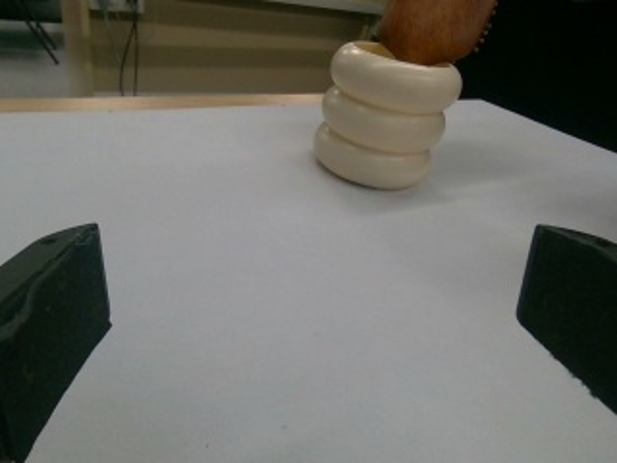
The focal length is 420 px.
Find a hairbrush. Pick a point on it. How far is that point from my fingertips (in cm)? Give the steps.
Where the fingertips would meet: at (305, 239), depth ~ 11.2 cm
Hairbrush: at (434, 31), depth ~ 31.2 cm
Ahead = object depth - fingertip depth = 31.2 - 11.2 = 20.0 cm
Right of the fingertips ~ 11.5 cm
Down from the fingertips ~ -15.2 cm
Distance = sqrt(ahead**2 + right**2 + down**2) = sqrt(20.0**2 + 11.5**2 + (-15.2)**2) = 27.6 cm
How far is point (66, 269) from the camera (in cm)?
7.6
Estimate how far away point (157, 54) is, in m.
1.498
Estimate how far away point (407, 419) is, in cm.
17.6
